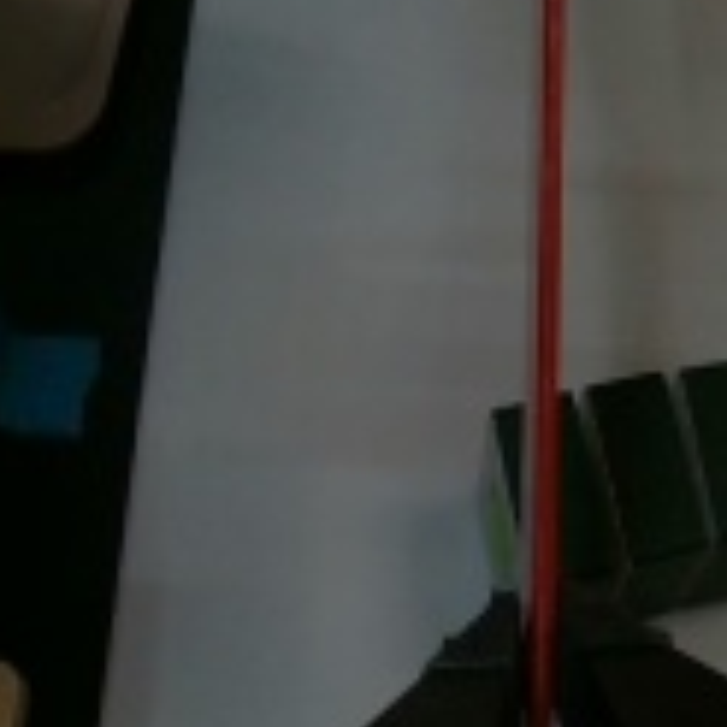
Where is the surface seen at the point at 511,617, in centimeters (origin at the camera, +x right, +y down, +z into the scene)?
(1.9, 2.5, 11.8)

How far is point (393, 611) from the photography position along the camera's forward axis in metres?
0.216

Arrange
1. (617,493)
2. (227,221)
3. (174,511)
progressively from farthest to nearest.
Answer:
(227,221)
(174,511)
(617,493)

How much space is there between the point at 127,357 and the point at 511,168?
0.115 metres

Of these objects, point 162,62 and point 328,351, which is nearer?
point 328,351

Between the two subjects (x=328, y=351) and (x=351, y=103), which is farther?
(x=351, y=103)

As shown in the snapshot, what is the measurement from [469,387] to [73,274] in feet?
0.363

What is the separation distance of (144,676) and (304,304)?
0.085 m

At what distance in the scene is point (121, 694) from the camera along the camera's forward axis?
0.699 feet

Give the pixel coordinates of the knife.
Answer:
[552, 192]

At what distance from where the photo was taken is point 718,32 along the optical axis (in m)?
0.293

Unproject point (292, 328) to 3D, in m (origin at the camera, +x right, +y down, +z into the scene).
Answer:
(-0.018, -0.007, 0.253)

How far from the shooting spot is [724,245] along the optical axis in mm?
257

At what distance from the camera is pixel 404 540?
0.224 meters

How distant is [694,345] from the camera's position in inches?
9.54

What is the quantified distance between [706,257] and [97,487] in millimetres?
171

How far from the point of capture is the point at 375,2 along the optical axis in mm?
302

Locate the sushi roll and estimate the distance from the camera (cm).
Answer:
(688, 475), 18.9 cm

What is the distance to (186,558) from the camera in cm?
22.7
